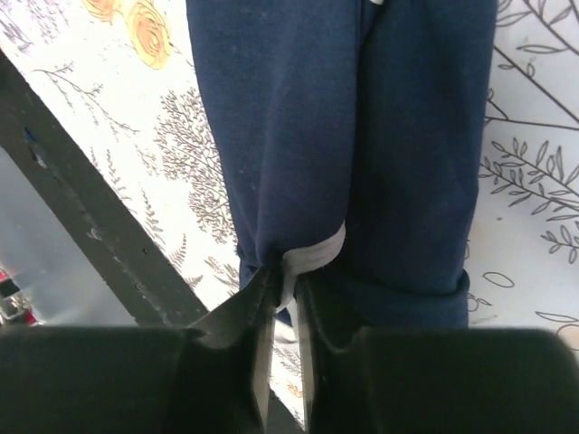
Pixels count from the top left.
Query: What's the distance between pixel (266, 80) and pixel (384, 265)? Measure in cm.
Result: approximately 6.5 cm
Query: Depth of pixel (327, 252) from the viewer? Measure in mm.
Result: approximately 113 mm
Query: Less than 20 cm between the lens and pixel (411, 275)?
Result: yes
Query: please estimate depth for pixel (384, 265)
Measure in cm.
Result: approximately 10.9 cm
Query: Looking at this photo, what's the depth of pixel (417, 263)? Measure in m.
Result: approximately 0.103 m
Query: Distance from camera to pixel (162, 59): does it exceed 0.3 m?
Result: no
